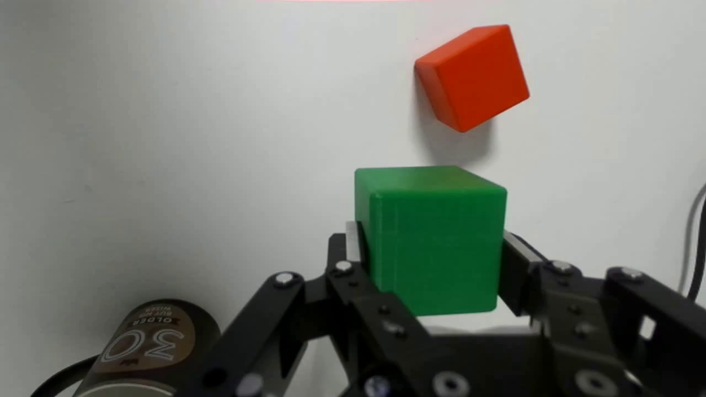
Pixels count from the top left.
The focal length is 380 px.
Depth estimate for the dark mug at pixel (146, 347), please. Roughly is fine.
About 0.27 metres.
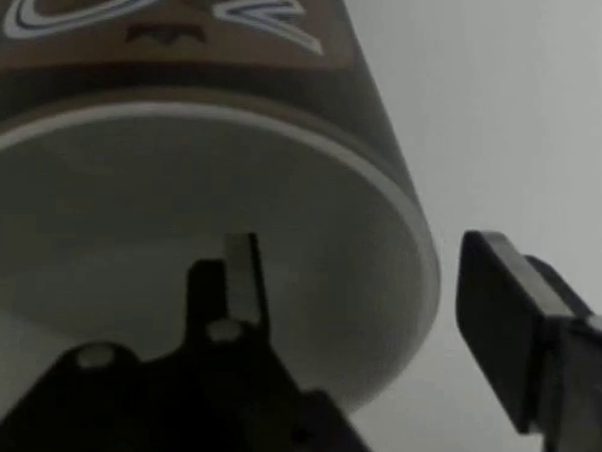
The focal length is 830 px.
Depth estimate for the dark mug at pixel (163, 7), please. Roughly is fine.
About 0.12 metres.
